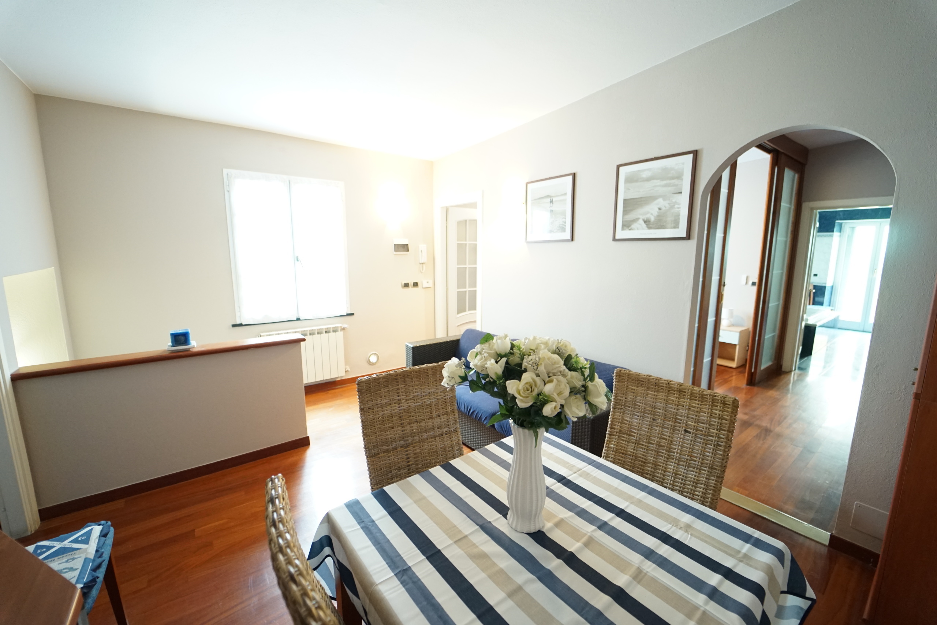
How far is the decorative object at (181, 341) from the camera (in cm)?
242.8
